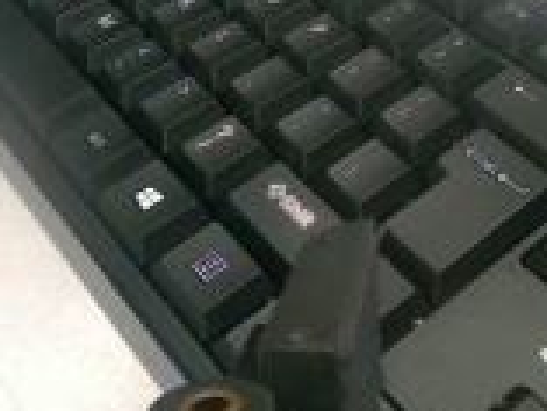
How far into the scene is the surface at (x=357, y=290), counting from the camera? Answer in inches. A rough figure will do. 3 in
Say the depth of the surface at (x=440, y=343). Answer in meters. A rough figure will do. 0.14 m
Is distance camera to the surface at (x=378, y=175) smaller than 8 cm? nope
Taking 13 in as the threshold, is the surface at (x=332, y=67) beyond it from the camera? nope
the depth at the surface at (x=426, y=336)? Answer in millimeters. 137 mm
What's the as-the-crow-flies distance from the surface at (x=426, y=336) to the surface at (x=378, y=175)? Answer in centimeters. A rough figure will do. 4 cm
